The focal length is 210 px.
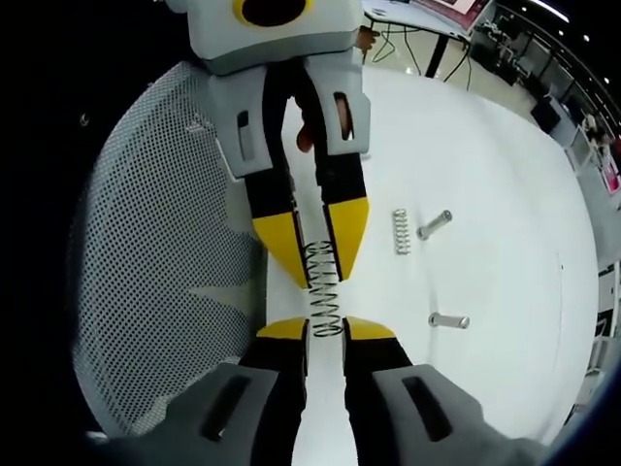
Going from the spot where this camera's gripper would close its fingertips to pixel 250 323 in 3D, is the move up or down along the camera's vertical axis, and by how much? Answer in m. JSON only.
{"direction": "down", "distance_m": 0.045}

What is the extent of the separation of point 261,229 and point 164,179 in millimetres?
114

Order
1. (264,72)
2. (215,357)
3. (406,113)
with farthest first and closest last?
(406,113)
(215,357)
(264,72)

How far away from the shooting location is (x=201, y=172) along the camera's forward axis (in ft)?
0.57

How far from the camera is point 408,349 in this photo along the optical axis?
0.18m

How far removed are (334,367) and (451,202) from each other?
250 mm

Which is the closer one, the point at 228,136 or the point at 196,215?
the point at 228,136

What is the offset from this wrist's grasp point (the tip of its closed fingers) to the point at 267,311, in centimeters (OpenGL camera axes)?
(-5.7, -2.2, -7.2)

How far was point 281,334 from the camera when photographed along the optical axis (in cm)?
8.8

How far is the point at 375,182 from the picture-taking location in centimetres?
24.6

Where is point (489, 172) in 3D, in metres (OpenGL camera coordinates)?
(0.301, 0.102, -0.257)

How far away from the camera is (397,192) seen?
0.24 meters

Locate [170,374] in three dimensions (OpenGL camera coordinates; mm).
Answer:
(-129, -125, -109)

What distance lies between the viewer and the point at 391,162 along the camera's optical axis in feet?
0.84

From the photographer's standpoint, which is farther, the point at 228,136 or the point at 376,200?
the point at 376,200

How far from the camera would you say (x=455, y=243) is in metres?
0.22

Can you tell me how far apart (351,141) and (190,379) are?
0.24 m

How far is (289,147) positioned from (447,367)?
0.35 metres

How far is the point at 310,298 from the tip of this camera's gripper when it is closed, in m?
0.08

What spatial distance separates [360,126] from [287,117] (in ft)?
0.81

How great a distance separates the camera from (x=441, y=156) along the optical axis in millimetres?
263

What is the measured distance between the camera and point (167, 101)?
0.388 ft

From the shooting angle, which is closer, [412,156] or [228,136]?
[228,136]

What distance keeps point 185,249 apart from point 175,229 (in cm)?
2.1

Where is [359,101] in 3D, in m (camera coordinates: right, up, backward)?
(0.020, 0.062, -0.084)

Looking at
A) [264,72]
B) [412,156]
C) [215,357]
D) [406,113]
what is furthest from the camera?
[406,113]

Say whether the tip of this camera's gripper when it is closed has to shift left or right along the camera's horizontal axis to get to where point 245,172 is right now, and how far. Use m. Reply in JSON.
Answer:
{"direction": "left", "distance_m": 0.040}
